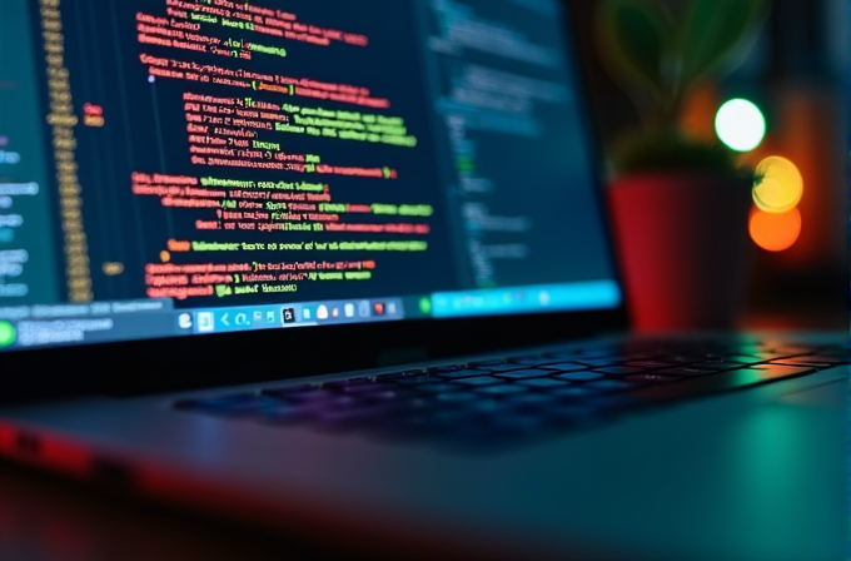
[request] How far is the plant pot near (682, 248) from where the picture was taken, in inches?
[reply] 30.3in, roughly.
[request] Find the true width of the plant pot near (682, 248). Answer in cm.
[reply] It measures about 10.5cm.
